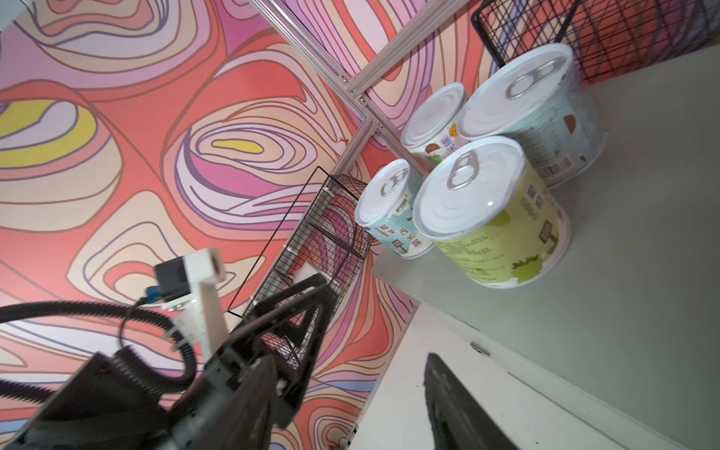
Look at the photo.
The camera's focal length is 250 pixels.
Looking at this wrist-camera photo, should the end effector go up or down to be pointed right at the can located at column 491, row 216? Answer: Nudge it up.
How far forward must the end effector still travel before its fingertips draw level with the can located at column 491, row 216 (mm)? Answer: Estimated 61 mm.
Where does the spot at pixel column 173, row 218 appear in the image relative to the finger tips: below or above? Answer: In the image, the spot at pixel column 173, row 218 is above the finger tips.
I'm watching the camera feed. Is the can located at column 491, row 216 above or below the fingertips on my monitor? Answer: The can located at column 491, row 216 appears above the fingertips in the picture.
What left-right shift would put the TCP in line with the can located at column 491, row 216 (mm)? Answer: Probably 81 mm to the right.
